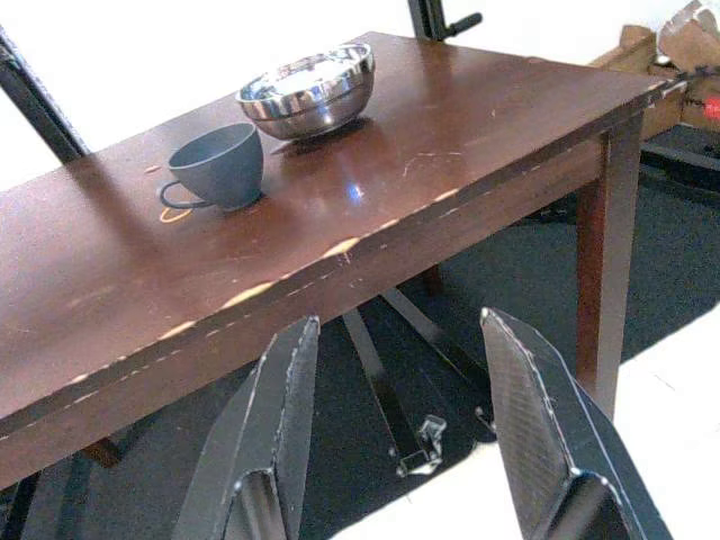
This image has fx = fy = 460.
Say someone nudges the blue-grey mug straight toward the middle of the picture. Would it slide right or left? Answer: right
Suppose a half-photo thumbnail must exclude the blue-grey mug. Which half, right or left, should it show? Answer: right
